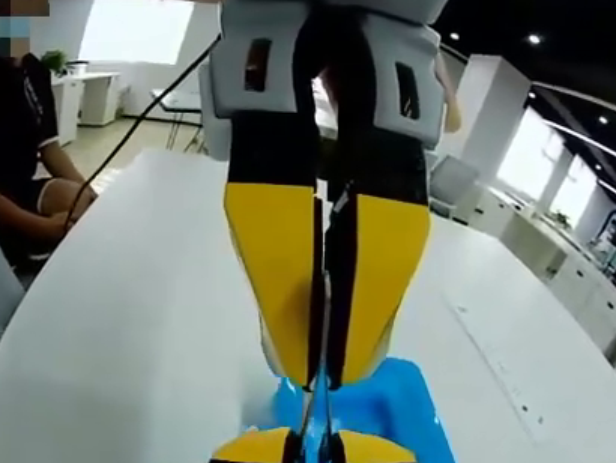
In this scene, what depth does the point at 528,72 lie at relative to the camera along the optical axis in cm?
330.9

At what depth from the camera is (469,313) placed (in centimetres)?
46.8

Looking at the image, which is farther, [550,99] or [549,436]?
[550,99]

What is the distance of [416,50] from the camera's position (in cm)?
9.9

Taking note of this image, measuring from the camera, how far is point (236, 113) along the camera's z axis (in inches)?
3.11

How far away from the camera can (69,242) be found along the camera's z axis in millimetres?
313

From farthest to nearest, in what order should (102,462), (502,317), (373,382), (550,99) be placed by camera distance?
(550,99)
(502,317)
(373,382)
(102,462)

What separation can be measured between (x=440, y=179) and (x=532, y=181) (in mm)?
3806

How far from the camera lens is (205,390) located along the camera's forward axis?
0.717ft

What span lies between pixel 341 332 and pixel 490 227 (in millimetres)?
3483

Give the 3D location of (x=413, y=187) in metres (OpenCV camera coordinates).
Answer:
(0.028, -0.012, 0.081)

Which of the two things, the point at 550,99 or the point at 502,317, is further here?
the point at 550,99

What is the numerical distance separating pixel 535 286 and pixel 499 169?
14.374 feet

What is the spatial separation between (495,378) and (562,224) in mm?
5661

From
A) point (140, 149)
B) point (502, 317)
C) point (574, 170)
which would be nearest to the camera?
point (502, 317)

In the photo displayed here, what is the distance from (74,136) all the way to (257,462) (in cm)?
389.9

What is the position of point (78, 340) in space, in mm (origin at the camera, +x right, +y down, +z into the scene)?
(-200, 83, 210)

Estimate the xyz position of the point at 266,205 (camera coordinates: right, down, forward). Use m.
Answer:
(-0.009, -0.006, 0.071)

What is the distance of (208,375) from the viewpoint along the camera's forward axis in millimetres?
232

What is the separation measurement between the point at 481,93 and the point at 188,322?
4.495 metres

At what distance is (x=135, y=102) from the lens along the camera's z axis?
3.798 meters

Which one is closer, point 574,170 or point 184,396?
point 184,396

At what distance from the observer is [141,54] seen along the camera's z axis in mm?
3486
